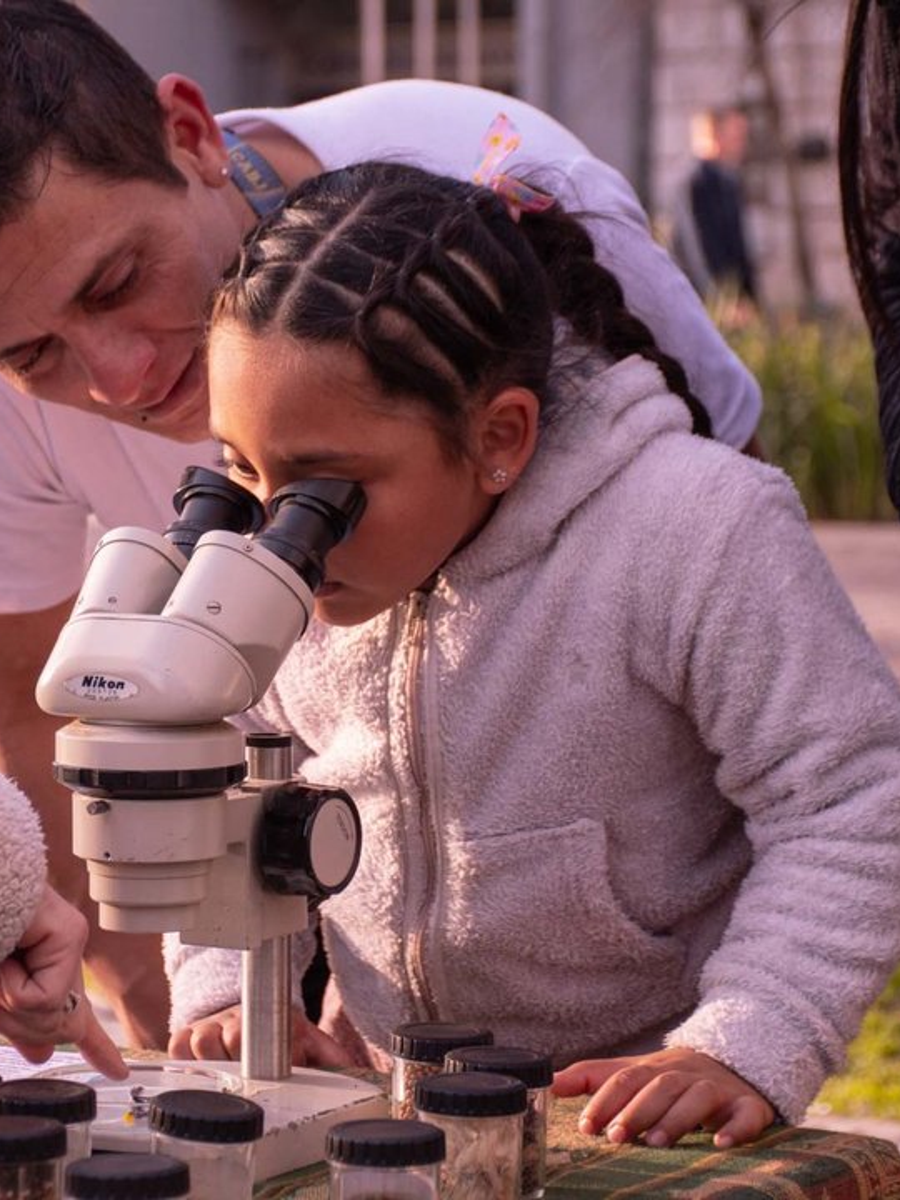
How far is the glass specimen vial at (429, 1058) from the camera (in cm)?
212.9
